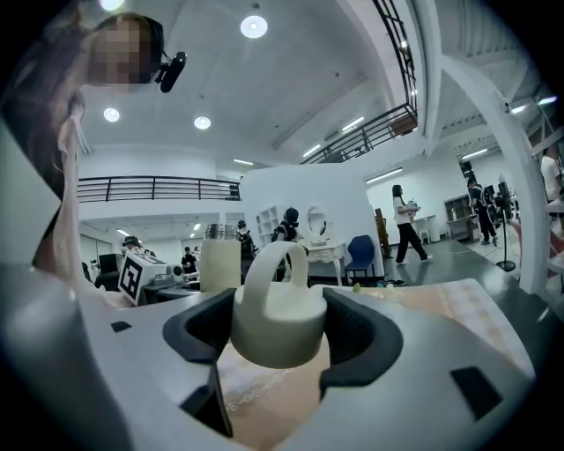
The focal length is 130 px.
Could you estimate how far the spot at 342,262 is from the camera? Round it. Answer in a sentence.
Answer: It's about 2.1 m away.
Farther one, the spot at 356,229 or the spot at 181,215? Tell me briefly.
Answer: Looks like the spot at 181,215.
Which one is more in the foreground, the spot at 376,129 or the spot at 183,180? Answer in a sentence.
Answer: The spot at 376,129 is closer.
How far is the spot at 338,153 from me, looking through this camera? Round it. Tell me briefly.
Answer: 3.8 m or so.
How far off is the spot at 342,262 from the spot at 376,129? Round it. Tell me briefly.
Answer: Approximately 4.1 m.
I need the actual distance from the spot at 183,180 to the spot at 338,153, not the on-screen one. Round it. Tell me briefly.
Answer: Roughly 5.2 m in a straight line.
